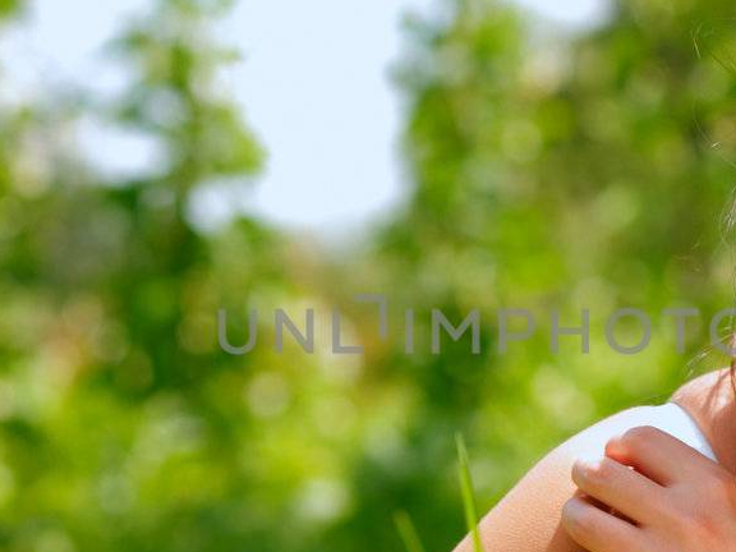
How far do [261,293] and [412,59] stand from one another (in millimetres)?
770

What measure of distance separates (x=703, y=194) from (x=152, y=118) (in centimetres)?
151

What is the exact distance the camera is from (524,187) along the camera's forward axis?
16.7ft

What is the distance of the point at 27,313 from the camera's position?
517cm

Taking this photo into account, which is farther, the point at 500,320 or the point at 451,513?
the point at 500,320

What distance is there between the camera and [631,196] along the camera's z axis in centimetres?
500

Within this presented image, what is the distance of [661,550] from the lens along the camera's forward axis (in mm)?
1570

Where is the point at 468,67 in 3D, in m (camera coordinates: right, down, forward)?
(0.28, -0.57, 4.66)

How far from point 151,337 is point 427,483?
3.30 ft

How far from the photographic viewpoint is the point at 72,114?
488 centimetres

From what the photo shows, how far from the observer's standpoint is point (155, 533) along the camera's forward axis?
160 inches

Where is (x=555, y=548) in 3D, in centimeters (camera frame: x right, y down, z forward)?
(19, 27, 168)

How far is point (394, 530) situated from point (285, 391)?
113 cm

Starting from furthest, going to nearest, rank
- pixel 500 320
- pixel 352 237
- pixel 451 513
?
pixel 352 237, pixel 500 320, pixel 451 513

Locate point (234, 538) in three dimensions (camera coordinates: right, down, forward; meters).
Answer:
(-0.31, 0.61, 3.94)

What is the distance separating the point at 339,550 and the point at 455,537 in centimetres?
31

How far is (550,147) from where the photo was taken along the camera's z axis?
5477mm

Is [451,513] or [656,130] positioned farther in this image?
[656,130]

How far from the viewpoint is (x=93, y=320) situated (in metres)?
5.36

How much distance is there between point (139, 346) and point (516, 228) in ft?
3.52

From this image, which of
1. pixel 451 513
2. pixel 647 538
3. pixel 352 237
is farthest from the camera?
pixel 352 237

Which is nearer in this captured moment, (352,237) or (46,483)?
(46,483)

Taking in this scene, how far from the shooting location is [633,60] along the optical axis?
4.59 meters
